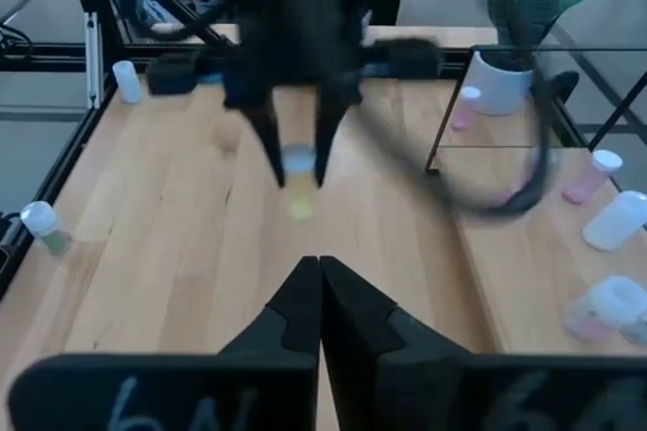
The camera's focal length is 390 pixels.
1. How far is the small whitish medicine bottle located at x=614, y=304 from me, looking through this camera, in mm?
That's 303 millimeters.
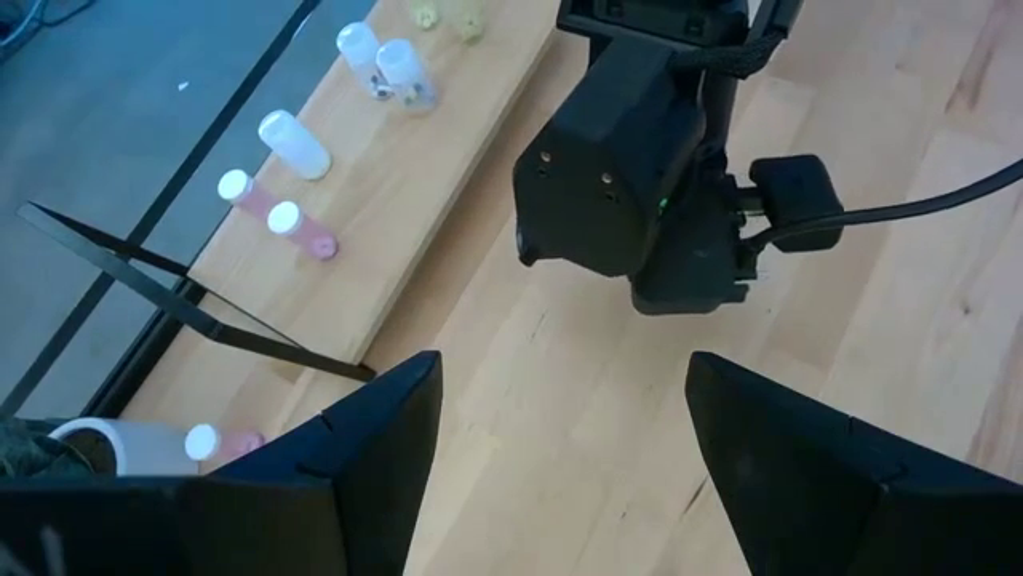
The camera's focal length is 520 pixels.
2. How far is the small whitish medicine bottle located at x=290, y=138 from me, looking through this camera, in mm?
That's 432 millimeters.
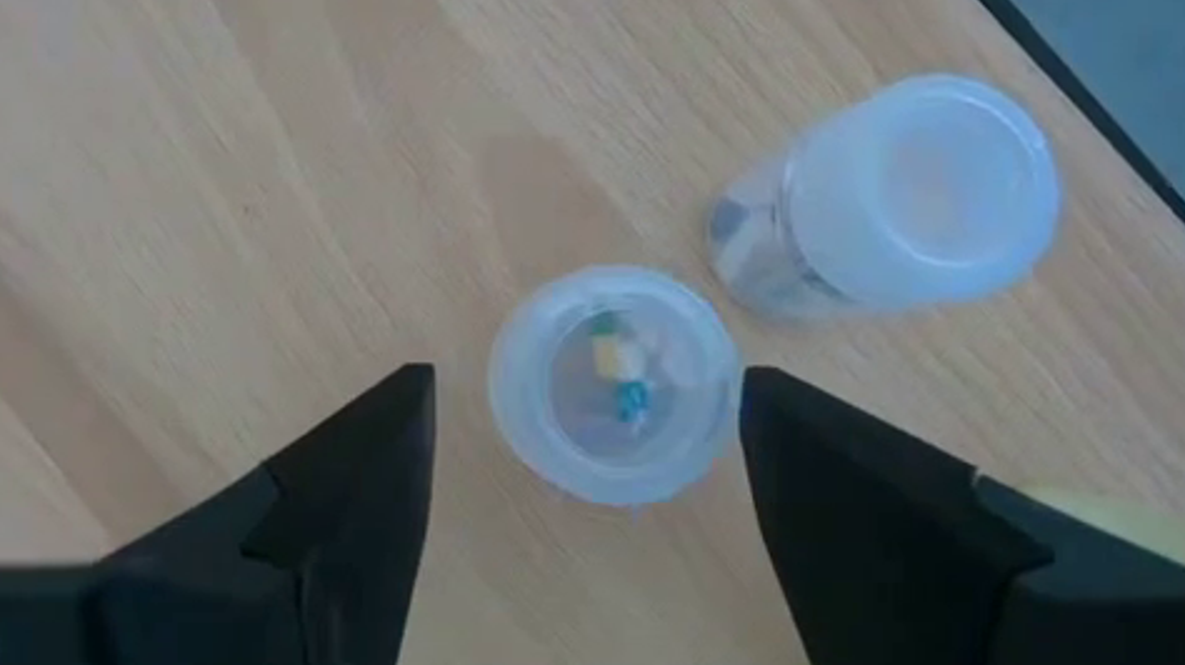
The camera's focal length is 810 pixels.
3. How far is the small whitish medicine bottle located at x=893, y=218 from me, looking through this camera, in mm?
That's 109 millimeters.
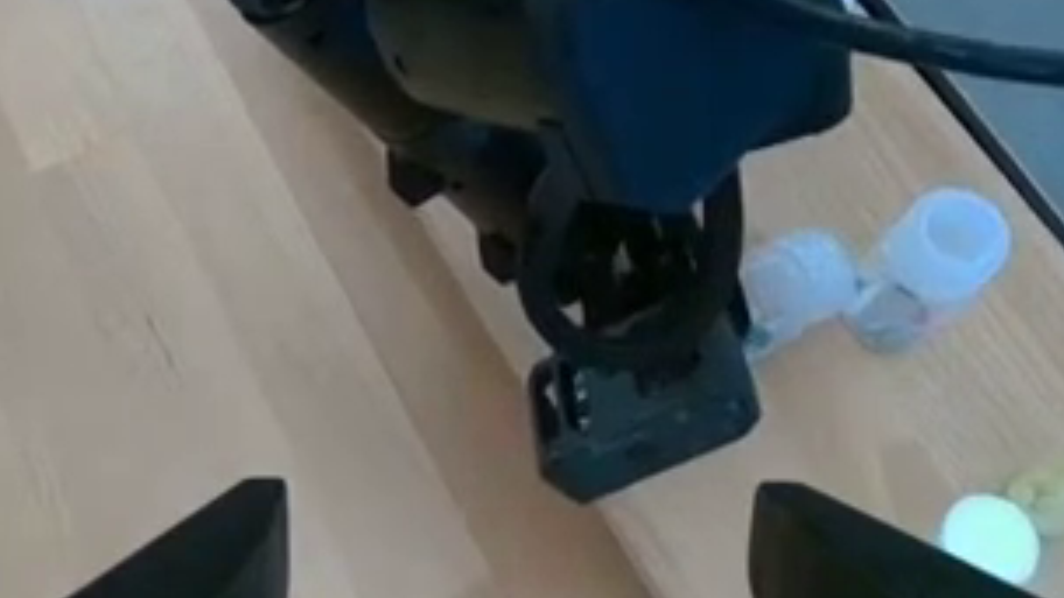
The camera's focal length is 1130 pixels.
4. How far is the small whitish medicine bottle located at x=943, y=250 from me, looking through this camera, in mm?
That's 343 millimeters.
